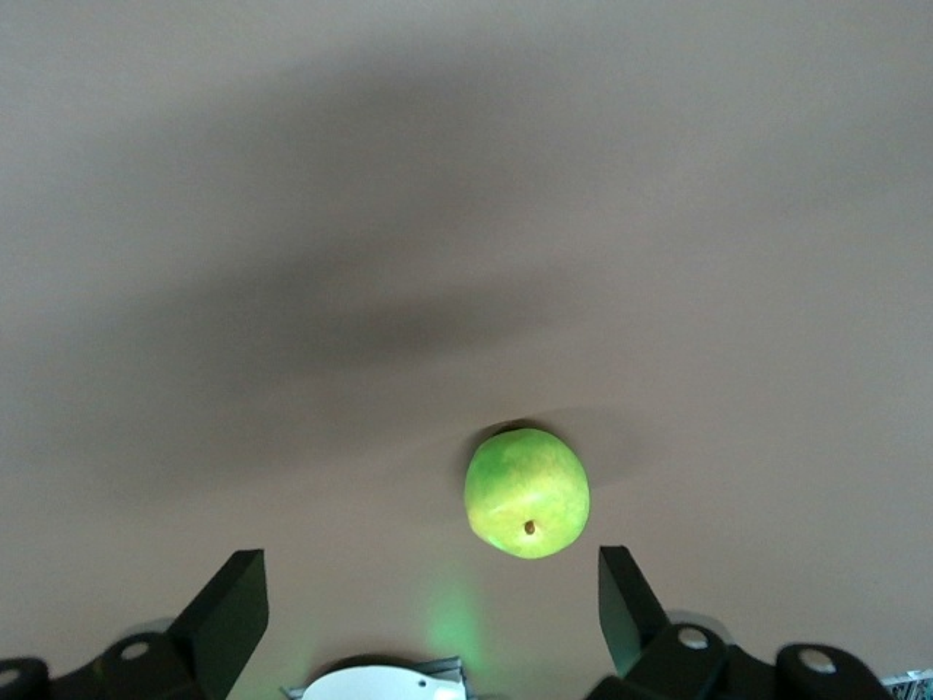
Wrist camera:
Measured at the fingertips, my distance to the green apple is 19.1 cm.
